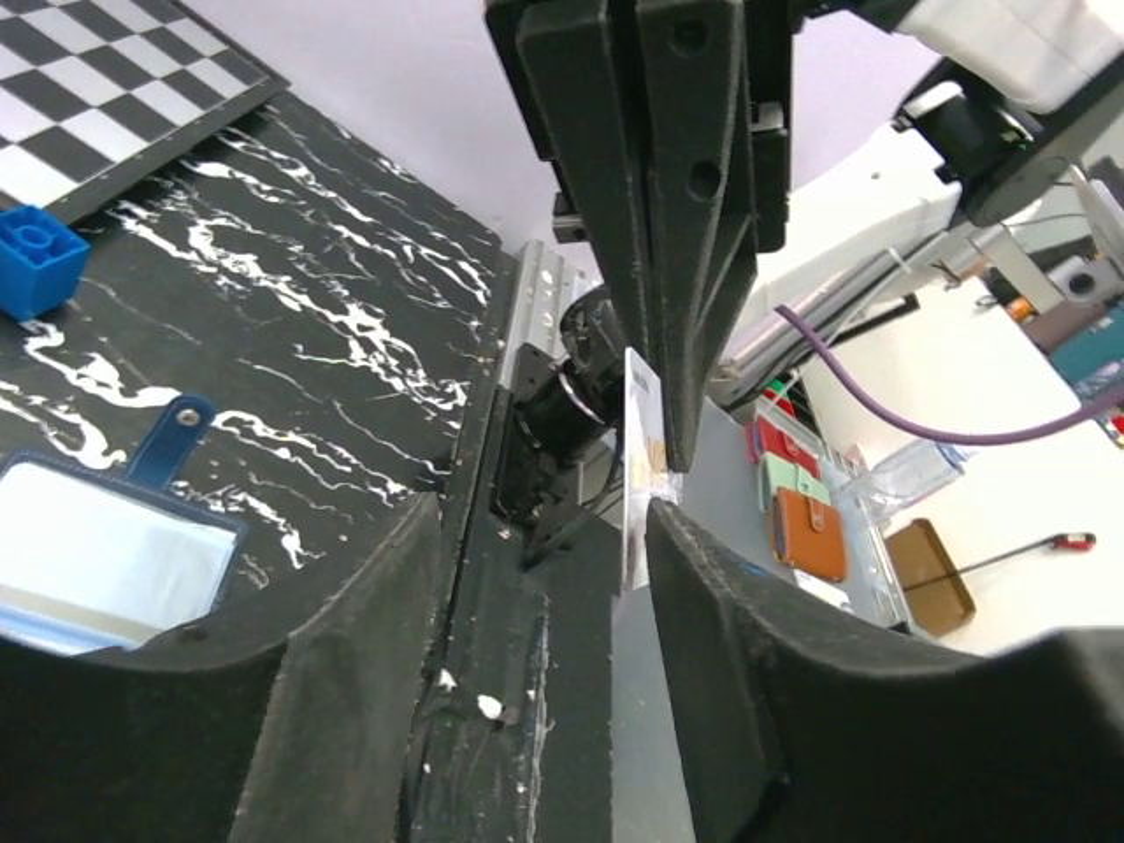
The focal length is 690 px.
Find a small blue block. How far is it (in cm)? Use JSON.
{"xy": [44, 255], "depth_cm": 32.5}
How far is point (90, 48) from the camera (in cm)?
45.6
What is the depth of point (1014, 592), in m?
2.211
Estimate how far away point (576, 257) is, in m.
0.775
